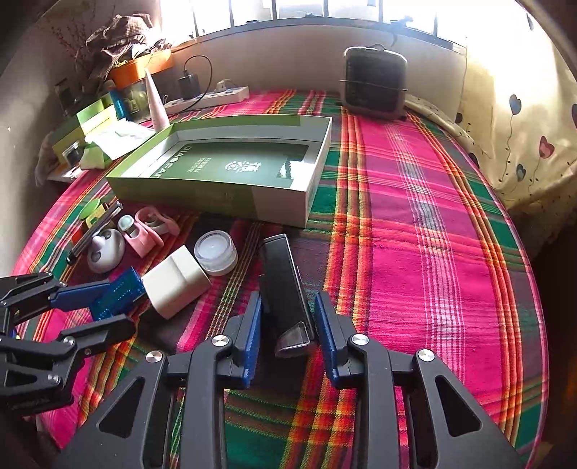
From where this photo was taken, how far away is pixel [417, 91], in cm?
39.7 centimeters.
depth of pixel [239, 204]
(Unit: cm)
16.6 centimeters.
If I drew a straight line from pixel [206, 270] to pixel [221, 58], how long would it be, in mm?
691 millimeters.
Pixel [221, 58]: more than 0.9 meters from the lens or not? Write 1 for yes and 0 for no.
0
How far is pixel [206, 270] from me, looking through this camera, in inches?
5.5 inches.
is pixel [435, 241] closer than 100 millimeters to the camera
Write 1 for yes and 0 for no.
0
